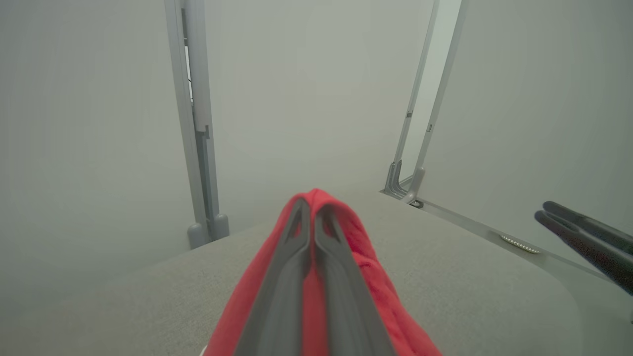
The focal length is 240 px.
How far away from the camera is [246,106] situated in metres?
0.639

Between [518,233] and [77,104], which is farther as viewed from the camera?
[518,233]

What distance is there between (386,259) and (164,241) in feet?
1.804

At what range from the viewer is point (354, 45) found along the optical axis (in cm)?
80.6

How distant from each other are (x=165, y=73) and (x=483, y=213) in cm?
120.2

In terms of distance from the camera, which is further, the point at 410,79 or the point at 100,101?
the point at 410,79

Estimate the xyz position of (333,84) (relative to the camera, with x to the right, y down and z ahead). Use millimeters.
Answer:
(56, -355, 813)

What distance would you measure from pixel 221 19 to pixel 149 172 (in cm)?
37.5

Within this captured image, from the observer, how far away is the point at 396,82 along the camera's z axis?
3.421 feet

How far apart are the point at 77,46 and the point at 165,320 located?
46.6 centimetres

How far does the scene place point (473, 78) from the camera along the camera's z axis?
939 mm

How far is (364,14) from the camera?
784 millimetres

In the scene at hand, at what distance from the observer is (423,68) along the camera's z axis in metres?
1.117

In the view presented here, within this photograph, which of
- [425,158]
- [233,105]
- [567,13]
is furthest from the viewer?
[425,158]

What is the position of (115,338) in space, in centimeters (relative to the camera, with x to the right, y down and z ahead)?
(-21.9, 16.2, 25.2)

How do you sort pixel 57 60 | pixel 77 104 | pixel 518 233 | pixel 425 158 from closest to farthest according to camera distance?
pixel 57 60, pixel 77 104, pixel 518 233, pixel 425 158

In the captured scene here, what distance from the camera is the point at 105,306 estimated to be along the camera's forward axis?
0.289 meters

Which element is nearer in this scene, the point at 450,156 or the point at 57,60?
the point at 57,60

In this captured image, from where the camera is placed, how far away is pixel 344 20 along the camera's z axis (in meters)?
0.738

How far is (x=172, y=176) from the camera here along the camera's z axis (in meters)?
0.572

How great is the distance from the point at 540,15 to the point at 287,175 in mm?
996

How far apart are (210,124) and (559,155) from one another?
3.653 ft

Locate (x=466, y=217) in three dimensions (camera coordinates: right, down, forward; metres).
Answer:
(0.671, 0.126, 1.078)
